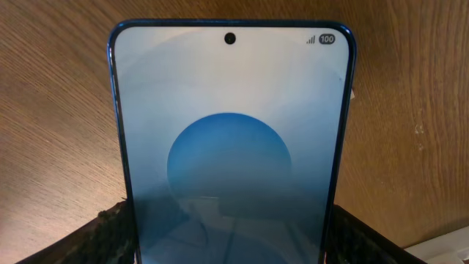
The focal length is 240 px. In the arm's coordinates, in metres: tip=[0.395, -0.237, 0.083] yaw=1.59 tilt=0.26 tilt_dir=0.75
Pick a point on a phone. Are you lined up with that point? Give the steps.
Phone: at (231, 87)
Where the gripper would land: (232, 216)
Error right in the image ≈ 0.001 m
Error up in the image ≈ 0.052 m
Image right, in the arm's axes = (cos(yaw), sin(yaw)) = (cos(1.59), sin(1.59)) = (-0.019, 1.000)
Image up, in the arm's axes = (-sin(yaw), cos(yaw)) = (-1.000, -0.019)
Move = error right × image right + error up × image up = 0.001 × (-0.019, 1.000) + 0.052 × (-1.000, -0.019) = (-0.052, 0.000) m
Target = tip + move = (0.395, -0.237) + (-0.052, 0.000) = (0.343, -0.237) m
Distance to move = √((-0.052)² + 0.000²) = 0.052 m
Lined up (within 0.02 m)? 0.052 ≥ 0.02, so no
